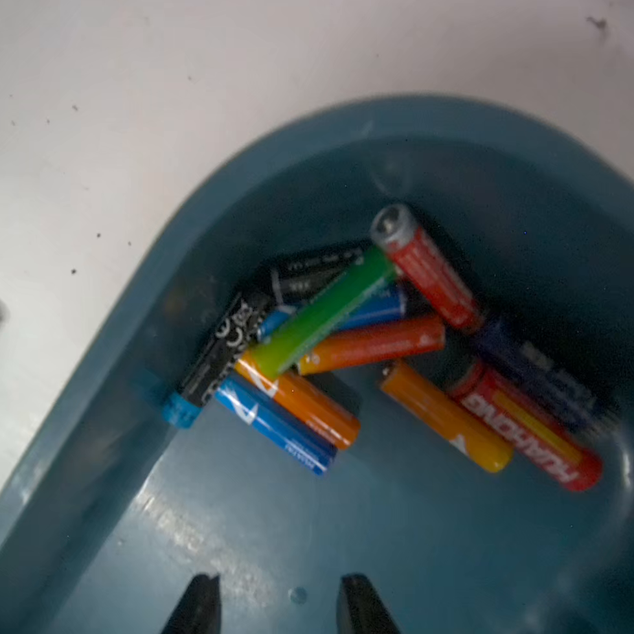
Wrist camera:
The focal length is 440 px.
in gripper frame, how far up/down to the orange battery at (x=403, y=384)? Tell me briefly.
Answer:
It's 0.023 m up.
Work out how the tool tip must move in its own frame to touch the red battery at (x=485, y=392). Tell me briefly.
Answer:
Go 0.060 m right, 0.023 m up and 0.043 m forward.
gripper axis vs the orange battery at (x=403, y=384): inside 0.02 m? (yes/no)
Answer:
No
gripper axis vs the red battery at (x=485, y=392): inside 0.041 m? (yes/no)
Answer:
No
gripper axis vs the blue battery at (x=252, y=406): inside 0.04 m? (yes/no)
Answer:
Yes
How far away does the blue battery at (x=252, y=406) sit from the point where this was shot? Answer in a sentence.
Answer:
In camera coordinates, the blue battery at (x=252, y=406) has a depth of 0.130 m.
